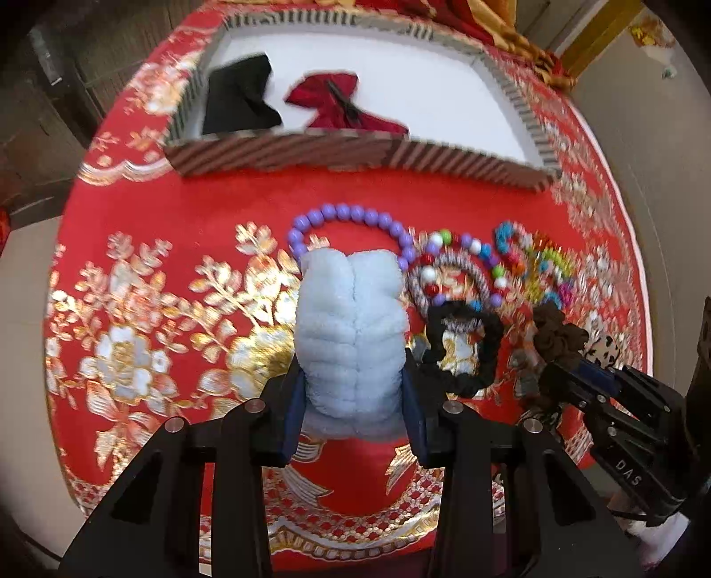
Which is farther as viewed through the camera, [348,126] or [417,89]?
[417,89]

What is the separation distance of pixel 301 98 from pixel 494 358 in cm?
24.4

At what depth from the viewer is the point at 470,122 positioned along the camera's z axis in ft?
0.723

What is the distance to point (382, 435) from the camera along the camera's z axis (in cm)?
9.8

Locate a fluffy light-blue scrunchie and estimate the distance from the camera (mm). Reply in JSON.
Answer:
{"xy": [350, 329], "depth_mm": 98}

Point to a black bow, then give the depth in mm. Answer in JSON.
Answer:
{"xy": [240, 98], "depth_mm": 136}

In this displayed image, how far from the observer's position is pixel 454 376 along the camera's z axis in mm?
158

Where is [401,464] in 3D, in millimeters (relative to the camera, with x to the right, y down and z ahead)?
(31, 109, 146)

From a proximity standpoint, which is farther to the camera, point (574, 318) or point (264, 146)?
point (574, 318)

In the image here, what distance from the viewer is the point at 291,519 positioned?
0.125 m

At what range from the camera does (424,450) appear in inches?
2.59

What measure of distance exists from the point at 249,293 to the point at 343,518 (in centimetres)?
15.5

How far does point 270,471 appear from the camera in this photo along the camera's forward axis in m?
0.131

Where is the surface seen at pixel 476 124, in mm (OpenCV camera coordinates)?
(127, -170, 222)

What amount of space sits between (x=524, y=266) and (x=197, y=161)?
0.803 feet

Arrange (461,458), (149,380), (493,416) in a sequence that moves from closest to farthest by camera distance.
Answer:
1. (461,458)
2. (149,380)
3. (493,416)

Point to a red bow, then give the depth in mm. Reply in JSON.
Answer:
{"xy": [342, 102], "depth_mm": 170}

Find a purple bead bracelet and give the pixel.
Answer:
(350,222)

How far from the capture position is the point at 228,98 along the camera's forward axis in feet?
0.437

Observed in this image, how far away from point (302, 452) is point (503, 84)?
417 mm

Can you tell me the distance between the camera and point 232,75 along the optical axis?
13.5 cm
